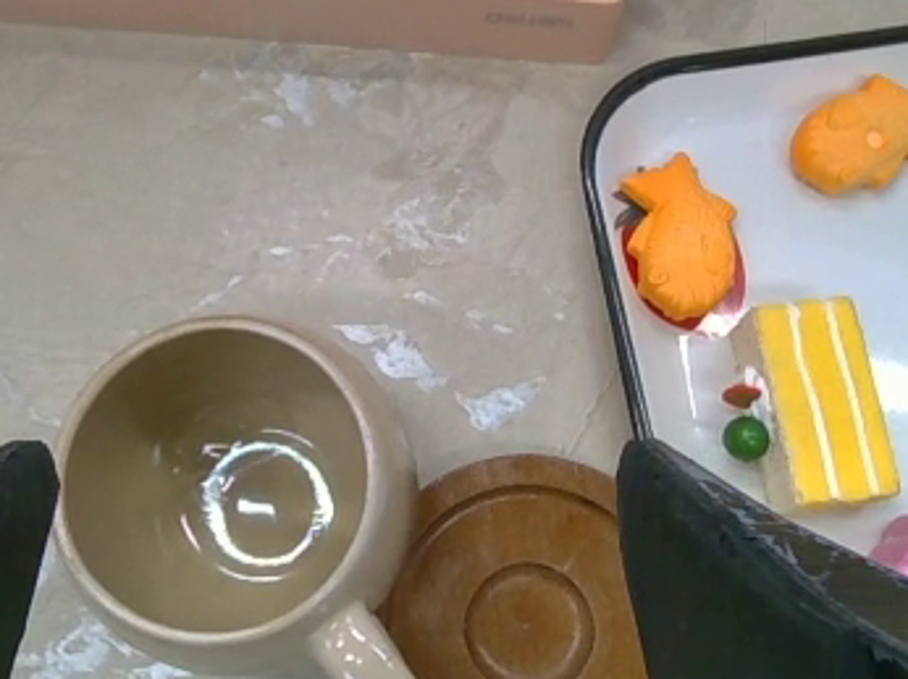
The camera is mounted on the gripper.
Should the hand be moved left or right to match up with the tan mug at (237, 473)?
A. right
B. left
B
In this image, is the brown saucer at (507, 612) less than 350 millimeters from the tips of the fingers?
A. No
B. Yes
B
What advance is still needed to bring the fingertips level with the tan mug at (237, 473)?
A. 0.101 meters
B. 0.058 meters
A
